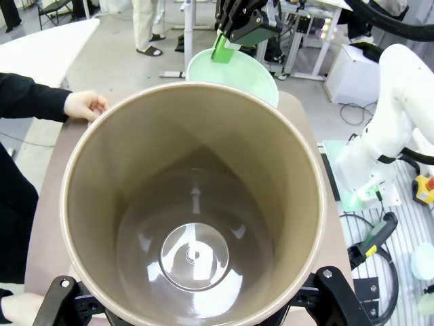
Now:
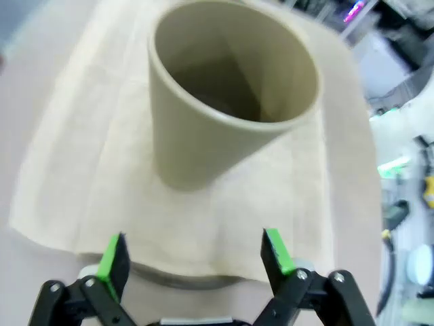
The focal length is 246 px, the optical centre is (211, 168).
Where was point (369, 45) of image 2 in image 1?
[347, 57]
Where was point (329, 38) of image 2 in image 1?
[279, 100]
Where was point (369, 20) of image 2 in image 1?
[340, 33]
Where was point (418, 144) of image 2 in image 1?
[384, 161]
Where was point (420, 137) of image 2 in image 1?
[383, 156]
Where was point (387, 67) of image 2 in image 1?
[369, 73]
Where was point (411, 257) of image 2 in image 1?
[412, 258]
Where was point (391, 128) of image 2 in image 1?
[357, 155]
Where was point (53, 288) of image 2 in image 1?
on the gripper
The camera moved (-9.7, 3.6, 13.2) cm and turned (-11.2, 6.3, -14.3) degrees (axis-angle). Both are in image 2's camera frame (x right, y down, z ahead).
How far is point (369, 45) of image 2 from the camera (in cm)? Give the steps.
Match in image 1: (347, 57)
Lens distortion: too large to triangulate
Depth by eye ≈ 146.9 cm
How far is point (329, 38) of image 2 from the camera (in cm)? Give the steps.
Match in image 1: (279, 100)
Lens distortion: too large to triangulate
Depth by eye ≈ 44.9 cm
